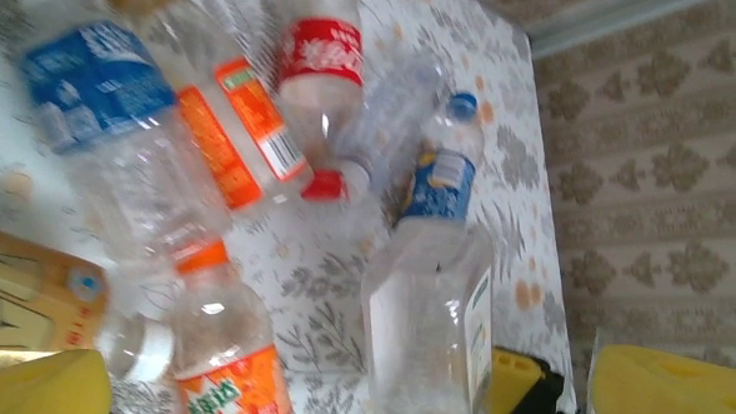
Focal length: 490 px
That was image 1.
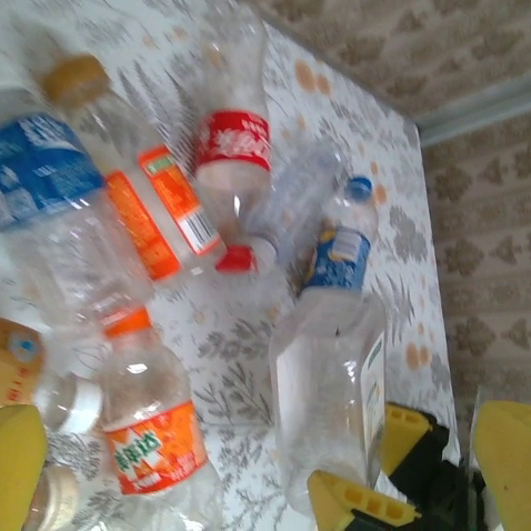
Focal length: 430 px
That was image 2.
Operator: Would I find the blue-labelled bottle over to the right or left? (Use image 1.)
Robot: left
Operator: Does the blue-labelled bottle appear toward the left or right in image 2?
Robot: left
